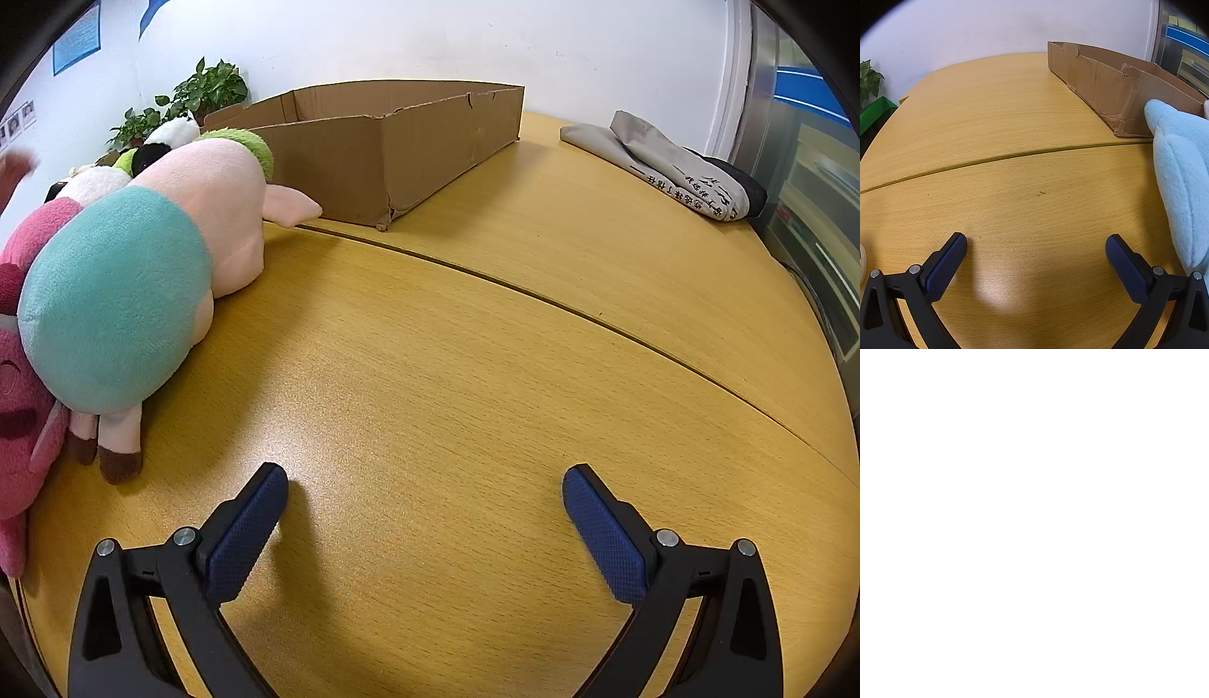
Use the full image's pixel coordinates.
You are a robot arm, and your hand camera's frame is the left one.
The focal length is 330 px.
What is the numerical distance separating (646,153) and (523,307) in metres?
0.436

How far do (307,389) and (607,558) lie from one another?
12.6 cm

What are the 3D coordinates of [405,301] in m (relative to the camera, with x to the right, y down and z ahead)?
(-0.010, -0.035, 0.164)

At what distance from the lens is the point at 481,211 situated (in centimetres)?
22.5

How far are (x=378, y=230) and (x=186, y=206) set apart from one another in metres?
0.126

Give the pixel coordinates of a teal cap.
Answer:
(139, 290)

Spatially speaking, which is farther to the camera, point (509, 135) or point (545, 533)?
point (509, 135)

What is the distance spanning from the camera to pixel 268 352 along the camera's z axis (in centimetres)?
14.6

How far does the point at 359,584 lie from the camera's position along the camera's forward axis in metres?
0.090

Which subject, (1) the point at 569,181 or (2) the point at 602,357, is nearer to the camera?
(2) the point at 602,357

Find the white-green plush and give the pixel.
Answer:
(161, 145)

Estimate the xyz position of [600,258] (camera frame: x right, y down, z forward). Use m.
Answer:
(0.120, -0.077, 0.195)

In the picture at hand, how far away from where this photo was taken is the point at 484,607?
0.085 meters

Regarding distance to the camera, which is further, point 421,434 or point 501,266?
point 501,266

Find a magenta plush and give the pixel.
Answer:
(21, 407)

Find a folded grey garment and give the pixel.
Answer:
(678,167)

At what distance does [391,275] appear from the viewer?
17.7cm

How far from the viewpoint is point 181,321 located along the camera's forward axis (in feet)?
0.374

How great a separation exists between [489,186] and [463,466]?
246mm

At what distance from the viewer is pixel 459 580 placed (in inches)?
3.58

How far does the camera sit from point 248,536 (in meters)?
0.073
